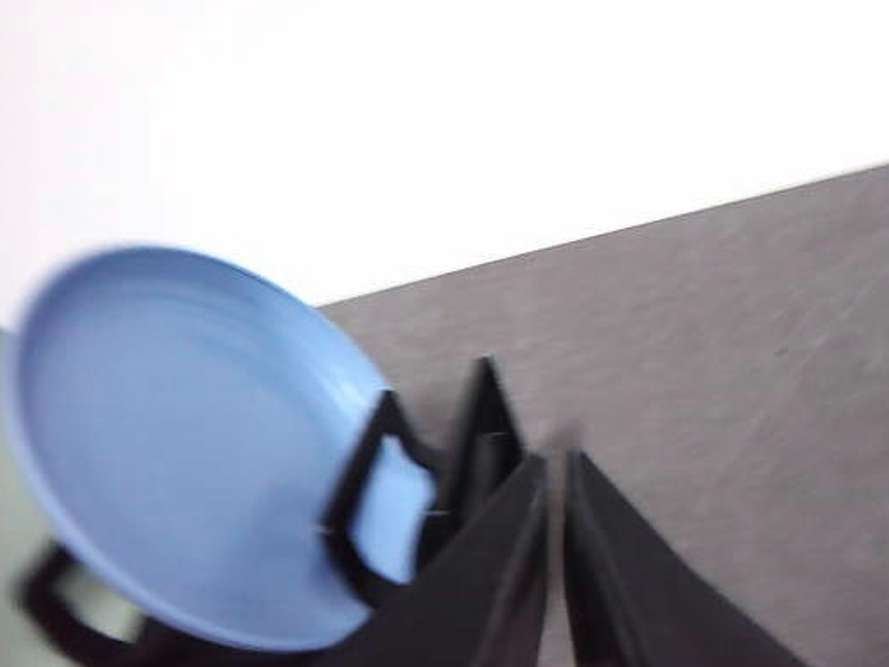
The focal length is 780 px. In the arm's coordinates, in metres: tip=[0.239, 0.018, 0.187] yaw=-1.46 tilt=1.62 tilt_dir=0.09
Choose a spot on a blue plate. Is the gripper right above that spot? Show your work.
Blue plate: pixel (183, 433)
Spot straight below the gripper: below the picture
Error right in the picture ≈ -0.186 m
Error up in the picture ≈ 0.201 m
Picture right, in the arm's axes = (cos(yaw), sin(yaw)) = (cos(-1.46), sin(-1.46)) = (0.111, -0.994)
Picture up, in the arm's axes = (-sin(yaw), cos(yaw)) = (0.994, 0.111)
Move = error right · picture right + error up · picture up = -0.186 · (0.111, -0.994) + 0.201 · (0.994, 0.111) = (0.179, 0.207) m
Target = tip + move = (0.239, 0.018) + (0.179, 0.207) = (0.418, 0.225) m
Length of the move = √(0.179² + 0.207²) = 0.274 m
Lined up (within 0.02 m)? 0.274 ≥ 0.02, so no
